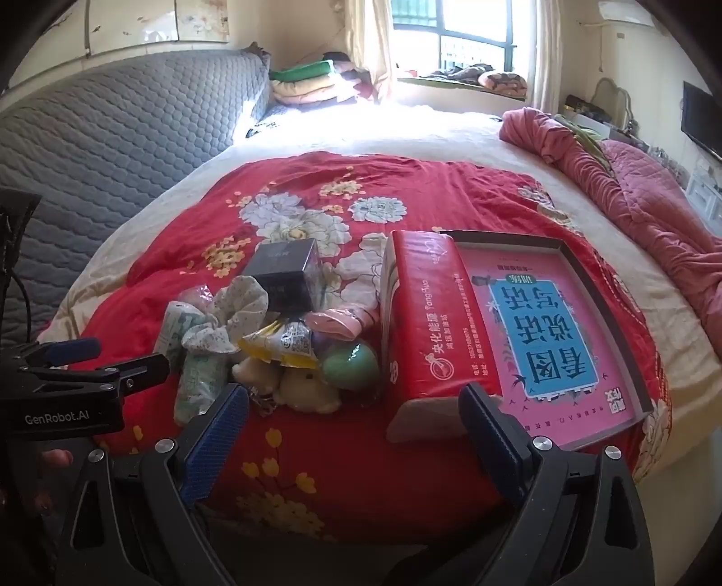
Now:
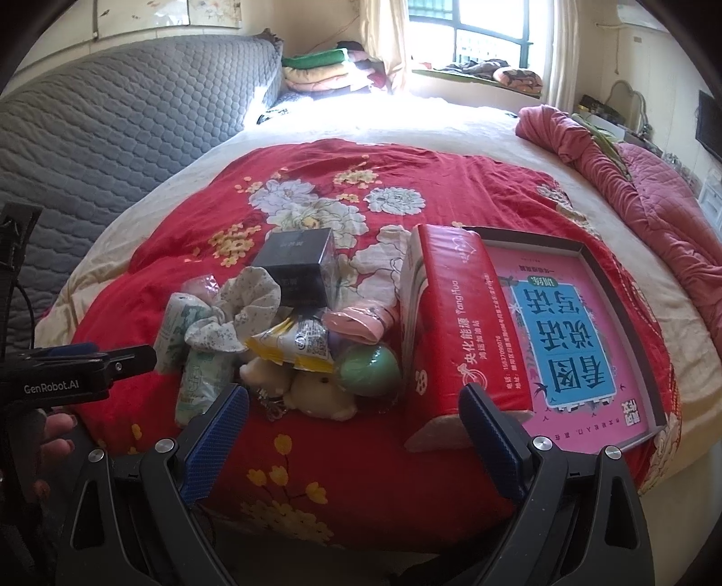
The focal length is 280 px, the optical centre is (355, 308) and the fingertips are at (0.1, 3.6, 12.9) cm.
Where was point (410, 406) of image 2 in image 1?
[388, 397]
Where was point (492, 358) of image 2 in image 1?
[459, 348]
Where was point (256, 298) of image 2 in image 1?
[246, 304]
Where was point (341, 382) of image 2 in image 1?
[324, 376]
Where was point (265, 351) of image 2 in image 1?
[254, 351]
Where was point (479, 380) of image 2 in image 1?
[446, 368]
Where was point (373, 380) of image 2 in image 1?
[353, 374]
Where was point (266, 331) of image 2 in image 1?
[254, 332]
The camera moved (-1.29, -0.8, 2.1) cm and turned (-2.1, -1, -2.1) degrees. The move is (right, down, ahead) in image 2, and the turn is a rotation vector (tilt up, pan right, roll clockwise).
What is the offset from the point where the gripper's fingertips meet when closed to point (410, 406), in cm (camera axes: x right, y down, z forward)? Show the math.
In image 1: (388, 397)
Lens distortion: too large to triangulate
Depth by eye ≈ 18.5 cm
Right of the camera ≈ 3.8 cm
Down from the camera ≈ 6.9 cm
From the fingertips = (right, down, depth) - fingertips = (3.8, 6.9, 18.5) - (0.1, 3.6, 12.9) = (3.7, 3.3, 5.6) cm
Between the fingers? no
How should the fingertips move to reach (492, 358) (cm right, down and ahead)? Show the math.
In image 1: (459, 348)
Lens distortion: too large to triangulate
Depth by eye ≈ 15.8 cm
Right of the camera ≈ 8.6 cm
Down from the camera ≈ 3.1 cm
From the fingertips = (right, down, depth) - fingertips = (8.6, 3.1, 15.8) - (0.1, 3.6, 12.9) = (8.5, -0.5, 2.9) cm
Between the fingers? no
